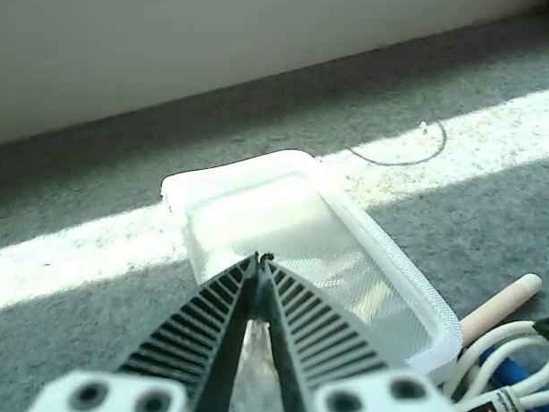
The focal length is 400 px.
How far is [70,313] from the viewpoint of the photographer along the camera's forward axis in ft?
0.915

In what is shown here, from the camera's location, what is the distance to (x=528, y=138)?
35.0cm

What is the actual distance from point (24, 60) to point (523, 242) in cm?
46.6

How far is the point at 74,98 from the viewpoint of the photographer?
0.438 metres

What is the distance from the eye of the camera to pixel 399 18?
0.492 metres

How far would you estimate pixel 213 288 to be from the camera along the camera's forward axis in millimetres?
112

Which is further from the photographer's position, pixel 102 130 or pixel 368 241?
pixel 102 130

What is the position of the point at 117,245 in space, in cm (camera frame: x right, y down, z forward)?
(-12.4, 3.1, 31.9)

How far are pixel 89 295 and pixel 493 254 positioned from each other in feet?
0.921

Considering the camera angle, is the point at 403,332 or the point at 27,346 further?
the point at 27,346

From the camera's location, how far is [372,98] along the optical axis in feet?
1.401

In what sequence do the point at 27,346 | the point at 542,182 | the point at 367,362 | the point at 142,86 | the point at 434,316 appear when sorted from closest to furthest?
1. the point at 367,362
2. the point at 434,316
3. the point at 27,346
4. the point at 542,182
5. the point at 142,86

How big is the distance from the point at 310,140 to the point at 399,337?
21.1 cm

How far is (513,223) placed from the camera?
286 millimetres

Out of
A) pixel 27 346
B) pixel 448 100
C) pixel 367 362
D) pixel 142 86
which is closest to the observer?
pixel 367 362

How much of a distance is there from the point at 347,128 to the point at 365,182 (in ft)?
0.266

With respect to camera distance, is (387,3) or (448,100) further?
(387,3)

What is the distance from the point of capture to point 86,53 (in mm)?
411

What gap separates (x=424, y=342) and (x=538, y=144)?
0.222 metres

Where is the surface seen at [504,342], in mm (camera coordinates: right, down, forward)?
(129, 76, 227)

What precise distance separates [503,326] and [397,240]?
0.084 metres

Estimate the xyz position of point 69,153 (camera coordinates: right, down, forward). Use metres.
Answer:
(-0.214, -0.055, 0.421)

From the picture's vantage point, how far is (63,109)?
442mm
